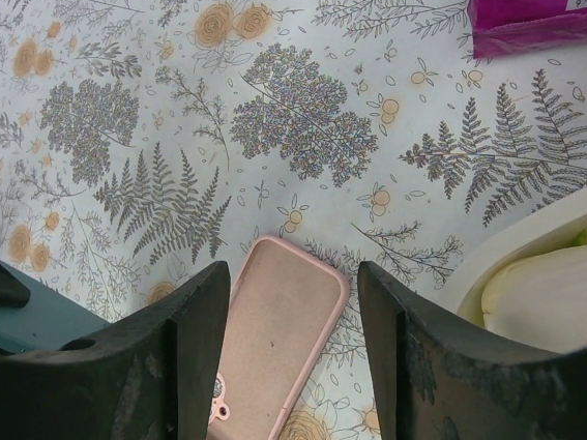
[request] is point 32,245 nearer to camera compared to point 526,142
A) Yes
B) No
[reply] B
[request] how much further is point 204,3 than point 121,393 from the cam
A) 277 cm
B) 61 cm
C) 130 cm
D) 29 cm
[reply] D
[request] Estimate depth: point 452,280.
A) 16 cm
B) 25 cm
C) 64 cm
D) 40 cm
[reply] A
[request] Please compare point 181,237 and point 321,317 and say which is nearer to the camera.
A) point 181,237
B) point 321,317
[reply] B
